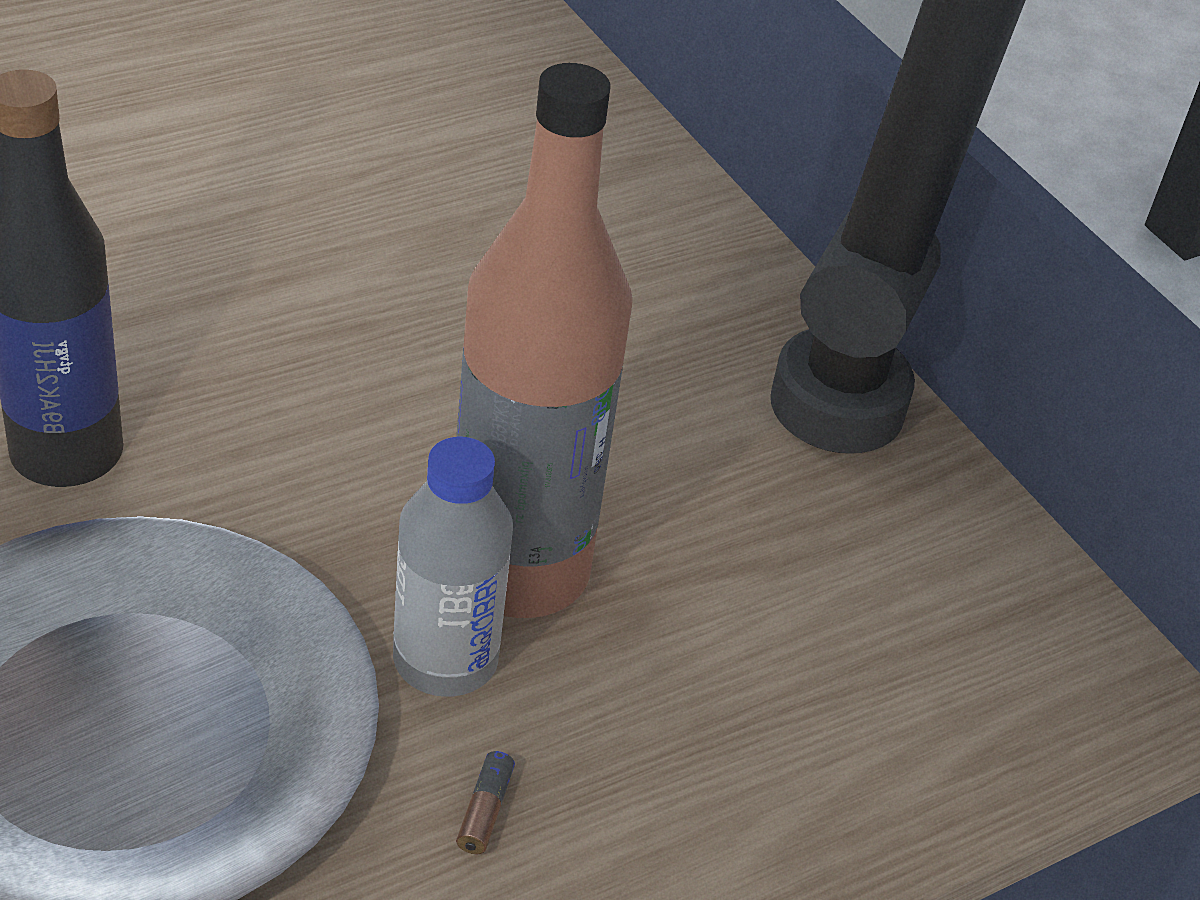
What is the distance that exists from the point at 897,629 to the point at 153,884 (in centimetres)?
40.2

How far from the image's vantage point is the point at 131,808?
878mm

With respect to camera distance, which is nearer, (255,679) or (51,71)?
(255,679)

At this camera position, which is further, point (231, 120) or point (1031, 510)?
point (231, 120)

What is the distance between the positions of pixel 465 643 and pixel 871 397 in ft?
0.981

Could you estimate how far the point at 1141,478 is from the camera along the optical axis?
1.008 metres

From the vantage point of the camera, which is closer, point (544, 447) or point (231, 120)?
point (544, 447)

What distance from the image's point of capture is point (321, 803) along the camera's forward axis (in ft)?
2.874

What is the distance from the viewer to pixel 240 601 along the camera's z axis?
37.92 inches

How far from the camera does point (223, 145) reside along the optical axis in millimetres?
1245

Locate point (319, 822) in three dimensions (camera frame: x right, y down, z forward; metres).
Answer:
(-0.126, 0.168, 0.867)

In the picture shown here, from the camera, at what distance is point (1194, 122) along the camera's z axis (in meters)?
2.370

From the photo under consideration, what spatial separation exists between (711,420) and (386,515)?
0.664 feet

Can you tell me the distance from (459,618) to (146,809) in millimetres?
167

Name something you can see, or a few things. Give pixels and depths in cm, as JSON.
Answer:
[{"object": "battery", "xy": [485, 802], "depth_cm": 88.9}]

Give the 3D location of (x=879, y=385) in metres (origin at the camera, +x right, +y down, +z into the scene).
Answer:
(0.158, -0.037, 1.091)

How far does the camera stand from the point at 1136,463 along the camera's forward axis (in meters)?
1.008

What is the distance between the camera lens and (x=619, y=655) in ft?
3.210
